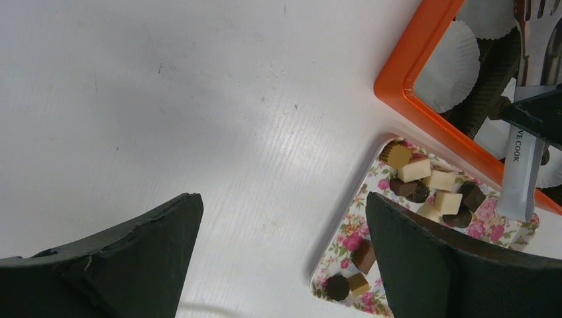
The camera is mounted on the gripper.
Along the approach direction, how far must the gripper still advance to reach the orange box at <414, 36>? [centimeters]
Close to 19.7 centimetres.
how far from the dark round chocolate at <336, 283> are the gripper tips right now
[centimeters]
I estimate 24.5 centimetres.
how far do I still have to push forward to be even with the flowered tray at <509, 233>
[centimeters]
About 10.5 centimetres.
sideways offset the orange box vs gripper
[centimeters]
12.9 centimetres to the right.
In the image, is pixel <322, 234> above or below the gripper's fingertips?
Pixel <322, 234> appears below the gripper's fingertips in the image.
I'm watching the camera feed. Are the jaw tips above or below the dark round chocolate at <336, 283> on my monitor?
The jaw tips appear above the dark round chocolate at <336, 283> in the 2D image.
